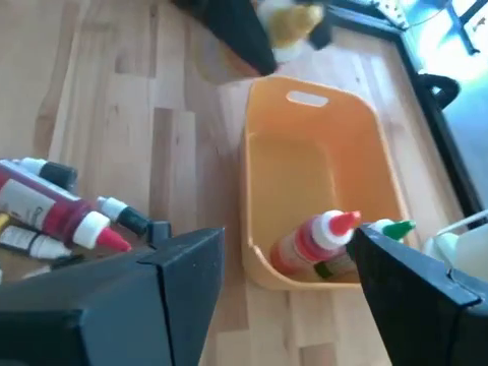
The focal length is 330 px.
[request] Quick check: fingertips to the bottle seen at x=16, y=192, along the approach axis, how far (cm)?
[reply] approx. 12.6 cm
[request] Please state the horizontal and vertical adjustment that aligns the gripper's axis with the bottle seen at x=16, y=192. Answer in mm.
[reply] left 191 mm / down 34 mm
